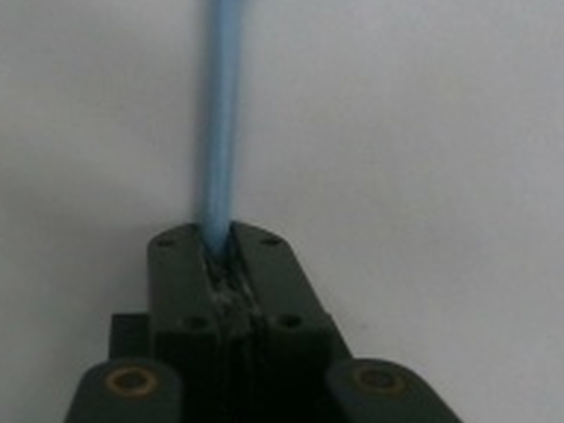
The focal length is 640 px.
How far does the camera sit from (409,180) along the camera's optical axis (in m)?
0.11

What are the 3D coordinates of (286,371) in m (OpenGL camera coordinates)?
(0.000, -0.018, -0.074)

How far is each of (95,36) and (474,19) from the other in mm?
56

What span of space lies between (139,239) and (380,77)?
45 millimetres

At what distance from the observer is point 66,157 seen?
0.320 feet

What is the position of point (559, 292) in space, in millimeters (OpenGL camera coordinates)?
(45, -14, -117)

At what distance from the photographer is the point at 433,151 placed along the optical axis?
10.7cm

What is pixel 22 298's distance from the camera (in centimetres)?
10.2

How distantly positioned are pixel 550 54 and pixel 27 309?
92 mm

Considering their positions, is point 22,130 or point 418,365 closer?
point 22,130

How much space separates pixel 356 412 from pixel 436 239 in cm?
5.0

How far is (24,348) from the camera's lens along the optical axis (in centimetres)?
10.5

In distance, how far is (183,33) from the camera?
9.6cm

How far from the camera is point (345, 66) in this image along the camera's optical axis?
0.10 m

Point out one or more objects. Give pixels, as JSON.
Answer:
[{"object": "hanger", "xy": [218, 80]}]

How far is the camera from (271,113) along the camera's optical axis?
0.10 metres
